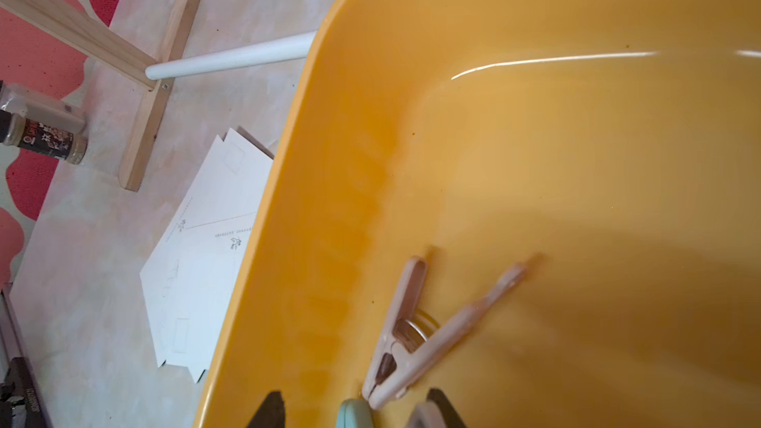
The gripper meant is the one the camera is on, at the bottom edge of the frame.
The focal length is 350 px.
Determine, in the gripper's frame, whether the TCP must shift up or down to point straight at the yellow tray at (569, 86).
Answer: Up
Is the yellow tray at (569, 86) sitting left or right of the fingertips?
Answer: Right
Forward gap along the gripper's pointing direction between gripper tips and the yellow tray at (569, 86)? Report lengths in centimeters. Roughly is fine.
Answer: Around 8 cm
